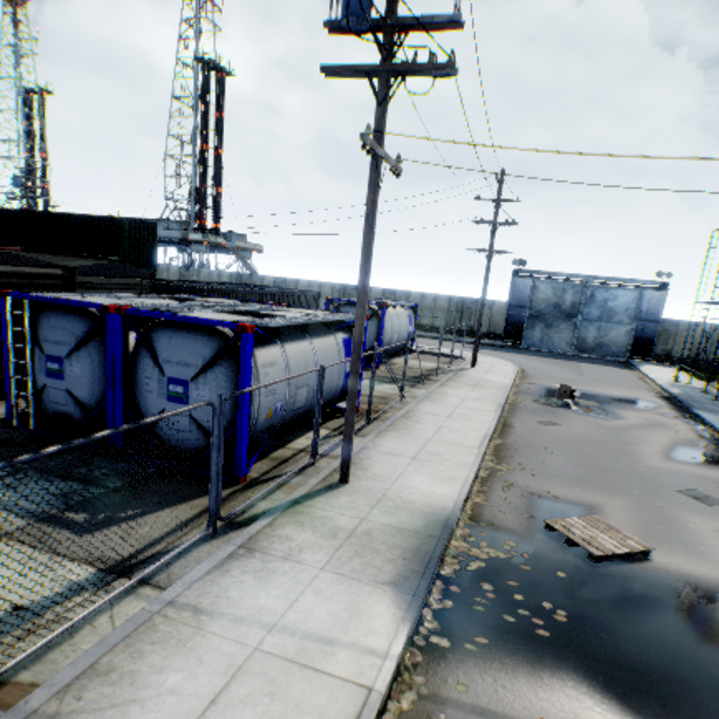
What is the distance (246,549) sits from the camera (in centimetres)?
756

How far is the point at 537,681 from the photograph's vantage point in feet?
18.7

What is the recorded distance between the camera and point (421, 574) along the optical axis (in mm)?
7362

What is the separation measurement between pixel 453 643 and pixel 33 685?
451 centimetres

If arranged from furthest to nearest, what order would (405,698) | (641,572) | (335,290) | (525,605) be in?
(335,290)
(641,572)
(525,605)
(405,698)

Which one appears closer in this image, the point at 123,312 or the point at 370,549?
the point at 370,549

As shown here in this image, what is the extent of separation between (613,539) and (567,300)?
123ft

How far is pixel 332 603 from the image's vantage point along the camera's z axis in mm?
6435

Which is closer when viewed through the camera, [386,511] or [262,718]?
[262,718]

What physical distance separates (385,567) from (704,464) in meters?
12.5

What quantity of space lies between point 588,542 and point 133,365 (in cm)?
925

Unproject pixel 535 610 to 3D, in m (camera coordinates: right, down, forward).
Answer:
(2.46, 3.52, 7.08)

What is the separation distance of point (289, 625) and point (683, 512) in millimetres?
9555

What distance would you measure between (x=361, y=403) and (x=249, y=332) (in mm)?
8646

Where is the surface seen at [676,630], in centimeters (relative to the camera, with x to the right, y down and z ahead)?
(435, 373, 695)

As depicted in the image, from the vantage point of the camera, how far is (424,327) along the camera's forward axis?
47.9 metres

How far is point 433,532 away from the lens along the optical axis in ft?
28.6

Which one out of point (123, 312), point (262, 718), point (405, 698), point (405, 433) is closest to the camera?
point (262, 718)

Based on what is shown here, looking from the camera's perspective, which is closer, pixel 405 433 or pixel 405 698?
pixel 405 698

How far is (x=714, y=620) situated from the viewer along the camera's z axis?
728 centimetres

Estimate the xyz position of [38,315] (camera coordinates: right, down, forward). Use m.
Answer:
(-6.77, -0.87, 11.30)

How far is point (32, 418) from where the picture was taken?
11.5 metres

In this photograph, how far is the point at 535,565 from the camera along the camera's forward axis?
8.34 m
